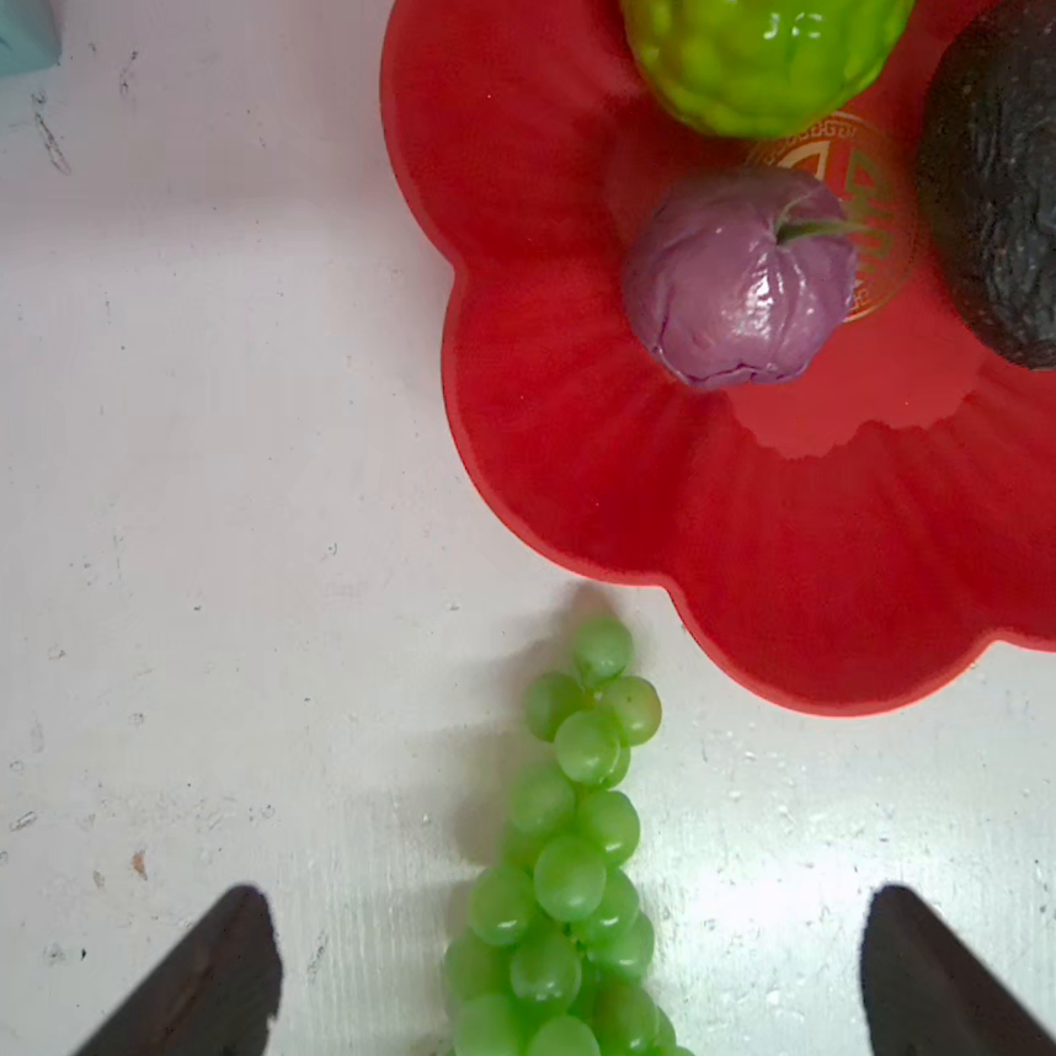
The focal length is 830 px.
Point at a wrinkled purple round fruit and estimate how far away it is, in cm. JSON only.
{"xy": [745, 255], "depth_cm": 19.6}
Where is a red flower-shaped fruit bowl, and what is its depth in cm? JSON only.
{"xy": [924, 501], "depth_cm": 24.6}
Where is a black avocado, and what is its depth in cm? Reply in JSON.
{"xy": [1040, 158], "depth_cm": 20.5}
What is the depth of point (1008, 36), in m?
0.21
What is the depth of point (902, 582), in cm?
22.8
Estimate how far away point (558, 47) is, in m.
0.23
